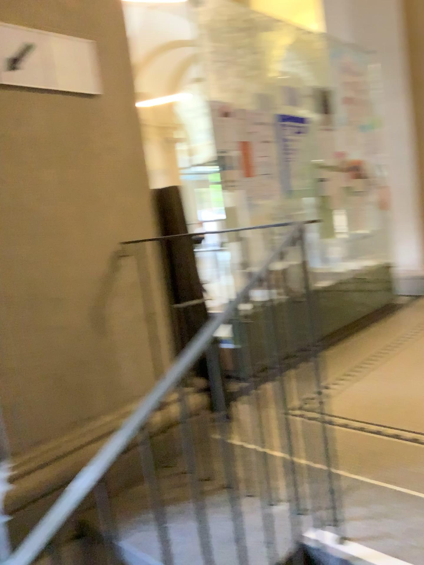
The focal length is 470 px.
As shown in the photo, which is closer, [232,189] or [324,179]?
[232,189]

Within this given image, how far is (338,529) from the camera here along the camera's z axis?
1511mm

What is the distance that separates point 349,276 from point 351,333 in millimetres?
601

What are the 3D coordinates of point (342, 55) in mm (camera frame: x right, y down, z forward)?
(1121, -1955, 4090)

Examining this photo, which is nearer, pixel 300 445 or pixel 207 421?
pixel 300 445

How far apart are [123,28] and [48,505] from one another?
1953 mm

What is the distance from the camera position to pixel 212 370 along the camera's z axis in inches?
59.8

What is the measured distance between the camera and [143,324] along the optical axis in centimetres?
216

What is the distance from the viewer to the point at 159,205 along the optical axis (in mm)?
2428

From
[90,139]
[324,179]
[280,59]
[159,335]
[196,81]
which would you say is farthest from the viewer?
[324,179]

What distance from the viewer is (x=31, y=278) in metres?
1.76

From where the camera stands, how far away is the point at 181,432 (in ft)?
7.06

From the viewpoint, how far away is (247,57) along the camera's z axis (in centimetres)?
315

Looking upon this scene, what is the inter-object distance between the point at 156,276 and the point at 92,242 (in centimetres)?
38

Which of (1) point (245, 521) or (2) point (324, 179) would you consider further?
(2) point (324, 179)

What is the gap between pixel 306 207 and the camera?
366 cm

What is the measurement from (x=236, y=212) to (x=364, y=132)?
203 centimetres

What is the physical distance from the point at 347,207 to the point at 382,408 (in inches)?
85.7

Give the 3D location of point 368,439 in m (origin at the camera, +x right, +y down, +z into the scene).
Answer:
(0.68, 0.69, 2.05)

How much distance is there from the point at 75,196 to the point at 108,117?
399mm

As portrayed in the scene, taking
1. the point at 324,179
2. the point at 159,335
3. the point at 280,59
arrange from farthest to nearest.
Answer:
1. the point at 324,179
2. the point at 280,59
3. the point at 159,335

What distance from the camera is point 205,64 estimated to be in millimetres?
2865

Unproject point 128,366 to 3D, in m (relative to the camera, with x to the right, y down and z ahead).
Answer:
(-0.37, 0.38, 2.09)
